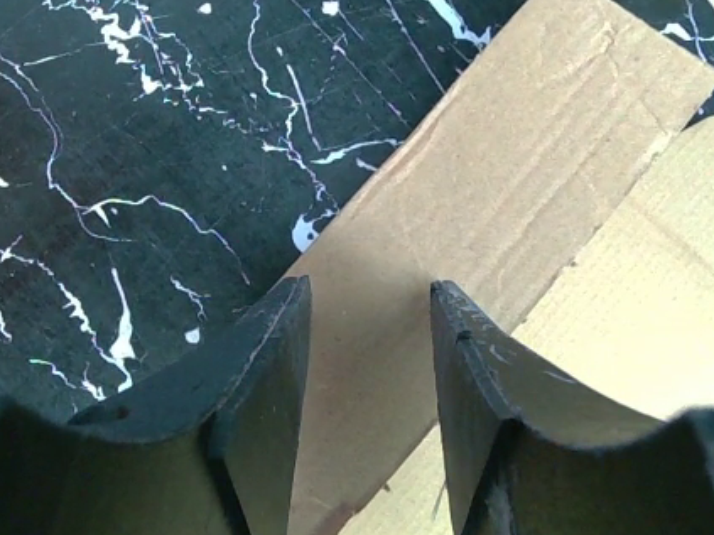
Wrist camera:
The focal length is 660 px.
Question: How close are the fingertips to the cardboard at (522, 161), distance-wise (centimetres)? Answer in a sentence.
Answer: It's 4.9 cm.

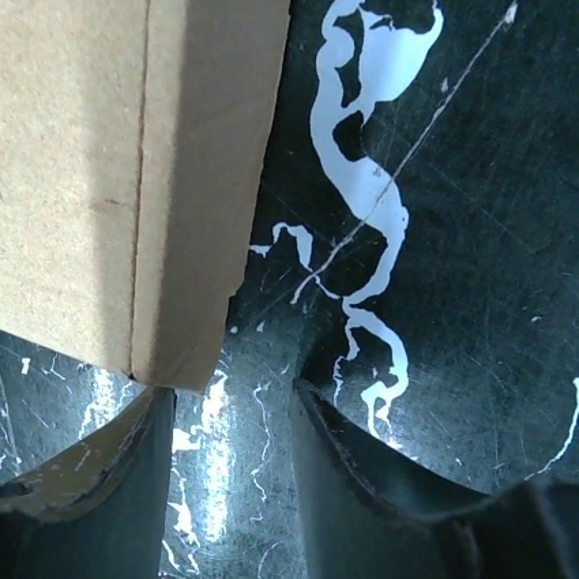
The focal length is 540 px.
Question: How close are the fingertips to the box at (36, 162), distance-wise (centimetres)? Answer in a sentence.
Answer: It's 8.4 cm.

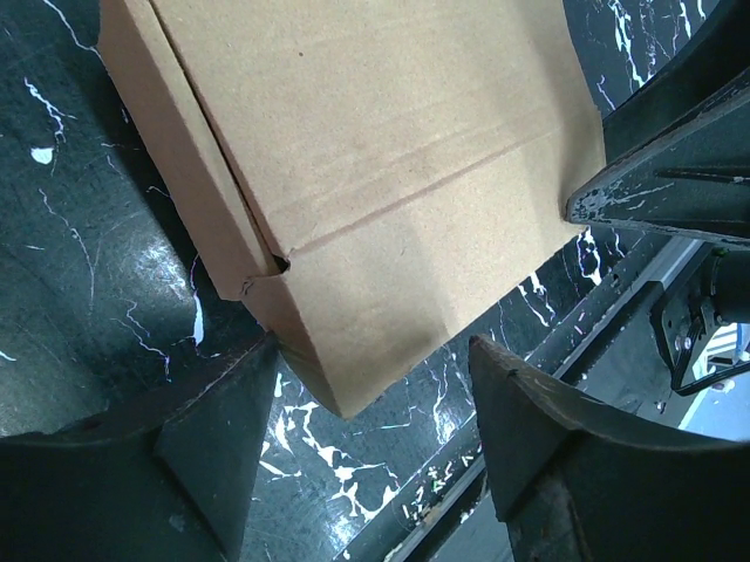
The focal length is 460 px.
Question: How close are the fingertips to the box at (370, 163), distance-wise (centimetres)? Answer in a sentence.
Answer: It's 5.7 cm.

